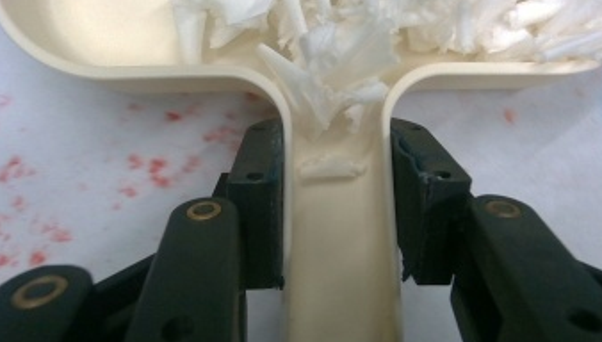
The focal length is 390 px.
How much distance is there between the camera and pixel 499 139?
0.115 m

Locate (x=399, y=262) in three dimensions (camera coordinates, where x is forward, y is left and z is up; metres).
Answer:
(0.095, -0.025, -0.023)

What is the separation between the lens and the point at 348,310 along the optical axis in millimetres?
96

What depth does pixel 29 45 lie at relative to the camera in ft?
0.302

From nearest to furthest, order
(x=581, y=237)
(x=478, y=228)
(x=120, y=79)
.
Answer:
(x=478, y=228), (x=120, y=79), (x=581, y=237)

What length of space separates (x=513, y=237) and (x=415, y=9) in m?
0.057

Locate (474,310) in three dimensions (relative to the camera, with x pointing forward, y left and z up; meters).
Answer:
(0.068, -0.031, -0.025)

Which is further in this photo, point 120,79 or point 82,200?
point 82,200

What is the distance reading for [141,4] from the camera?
107mm

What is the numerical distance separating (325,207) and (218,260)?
1.69 inches

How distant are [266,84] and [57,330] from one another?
2.43 inches

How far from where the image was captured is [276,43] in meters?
0.103

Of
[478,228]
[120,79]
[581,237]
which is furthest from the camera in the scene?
[581,237]

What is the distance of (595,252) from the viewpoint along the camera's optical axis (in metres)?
0.111

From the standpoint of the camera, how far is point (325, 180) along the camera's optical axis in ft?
0.321

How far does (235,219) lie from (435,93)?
0.078 meters

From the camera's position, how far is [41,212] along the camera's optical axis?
11.3 cm

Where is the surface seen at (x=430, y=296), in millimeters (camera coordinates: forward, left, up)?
(109, -37, -36)

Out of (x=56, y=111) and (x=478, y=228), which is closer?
(x=478, y=228)

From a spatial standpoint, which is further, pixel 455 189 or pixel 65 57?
pixel 65 57

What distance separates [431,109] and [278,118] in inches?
1.92

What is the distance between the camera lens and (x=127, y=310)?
0.208 feet
